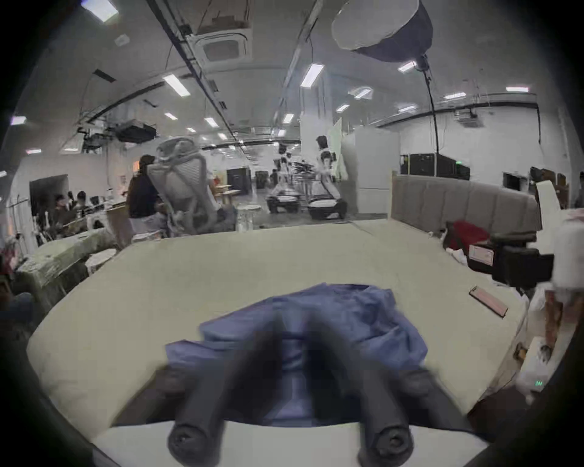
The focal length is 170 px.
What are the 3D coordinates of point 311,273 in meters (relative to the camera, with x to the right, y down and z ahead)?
(0.065, 0.133, 0.574)

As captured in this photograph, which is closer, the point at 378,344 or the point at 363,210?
the point at 378,344

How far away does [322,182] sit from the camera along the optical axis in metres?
3.031

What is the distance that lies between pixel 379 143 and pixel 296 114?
466.4 centimetres

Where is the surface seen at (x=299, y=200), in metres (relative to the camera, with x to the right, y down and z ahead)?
(0.159, -0.758, 3.908)

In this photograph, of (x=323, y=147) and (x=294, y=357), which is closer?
(x=294, y=357)

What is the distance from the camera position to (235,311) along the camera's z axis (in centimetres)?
39.8

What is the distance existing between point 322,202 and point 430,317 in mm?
2859

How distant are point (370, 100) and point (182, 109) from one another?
7784mm

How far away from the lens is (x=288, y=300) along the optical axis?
436mm

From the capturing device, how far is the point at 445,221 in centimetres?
71.4

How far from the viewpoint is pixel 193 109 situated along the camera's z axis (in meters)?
4.838

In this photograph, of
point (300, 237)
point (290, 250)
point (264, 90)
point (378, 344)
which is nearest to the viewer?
point (378, 344)

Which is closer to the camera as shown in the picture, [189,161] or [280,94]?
[189,161]

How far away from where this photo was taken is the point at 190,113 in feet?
16.347

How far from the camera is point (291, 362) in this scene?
0.850 ft

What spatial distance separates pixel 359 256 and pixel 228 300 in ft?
1.704

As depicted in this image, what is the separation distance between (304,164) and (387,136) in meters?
1.761

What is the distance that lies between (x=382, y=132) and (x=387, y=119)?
5484 millimetres

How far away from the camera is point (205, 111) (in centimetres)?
512.8

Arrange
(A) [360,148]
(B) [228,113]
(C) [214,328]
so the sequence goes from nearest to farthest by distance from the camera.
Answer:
(C) [214,328] → (A) [360,148] → (B) [228,113]

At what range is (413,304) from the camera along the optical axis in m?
0.369

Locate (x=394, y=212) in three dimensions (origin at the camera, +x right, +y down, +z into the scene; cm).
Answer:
(77.2, -16.5, 116.8)
